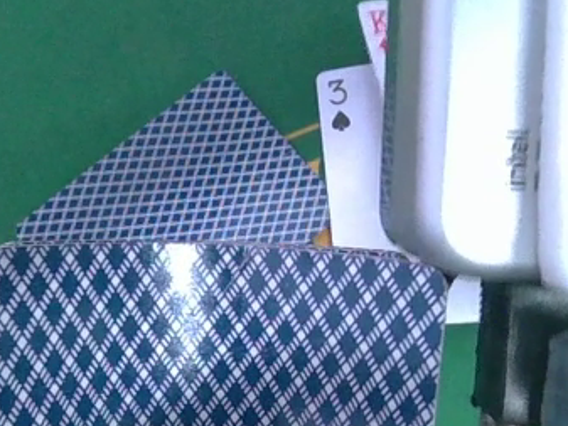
I want to know how far the surface at x=41, y=278 is from the surface at x=322, y=170.
A: 3.5in B: 2.2in C: 5.7in
C
I want to know how far the surface at x=140, y=7 is from the surface at x=368, y=234.
A: 2.3in B: 4.3in C: 8.4in
B
I want to know how far the surface at x=56, y=319 is from the surface at x=206, y=90.
A: 8.5in B: 6.0in
B
camera to the surface at x=56, y=319 distance pls
A: 13.0in B: 3.0in C: 6.2in
B
